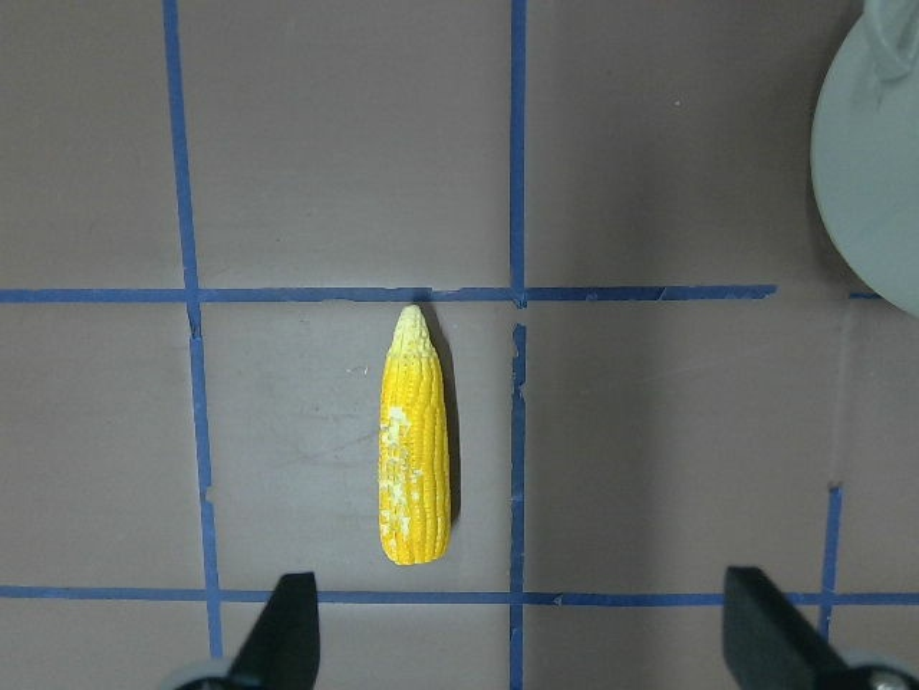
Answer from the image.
Tell me whether the corn near (412, 413) sits left of the fingers. (Y/N)

Y

Forward gap along the gripper's axis between gripper tips and the corn near (412, 413)?

29.3 centimeters

